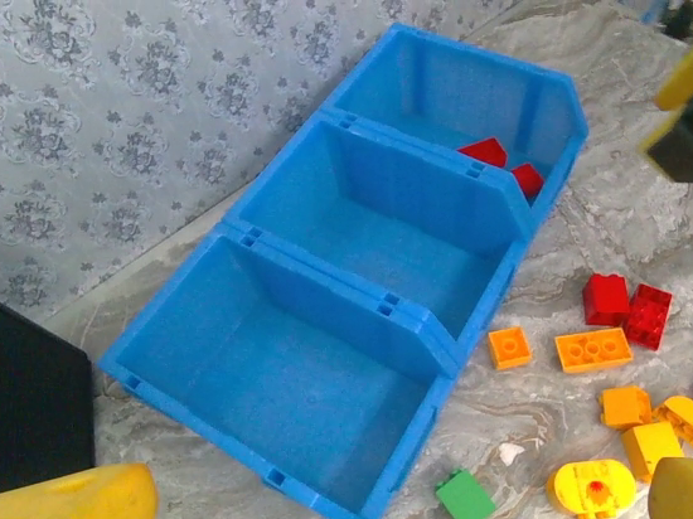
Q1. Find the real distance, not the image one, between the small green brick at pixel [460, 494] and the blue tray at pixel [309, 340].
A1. 0.204 m

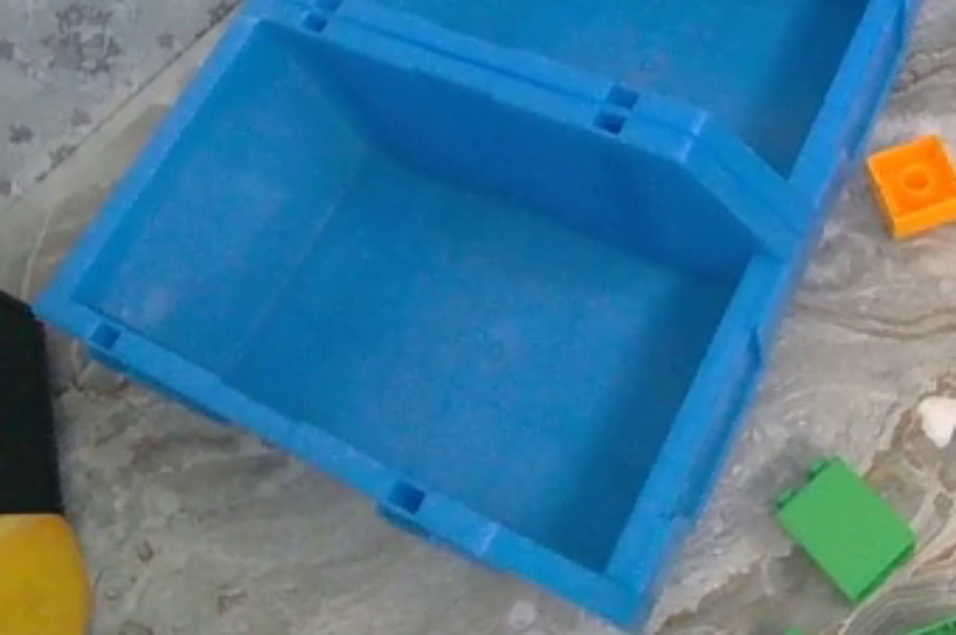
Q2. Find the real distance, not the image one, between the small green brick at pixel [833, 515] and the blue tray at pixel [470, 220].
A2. 0.211 m

